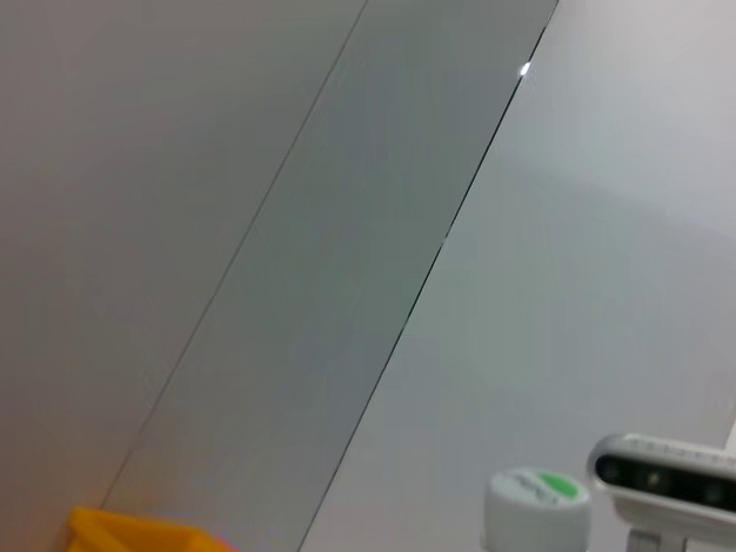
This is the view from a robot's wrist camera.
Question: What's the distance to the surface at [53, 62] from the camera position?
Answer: Around 38.7 centimetres.

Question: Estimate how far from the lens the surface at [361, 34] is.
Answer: Around 63.1 centimetres.

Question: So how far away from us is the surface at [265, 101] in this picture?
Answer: Around 54.8 centimetres.

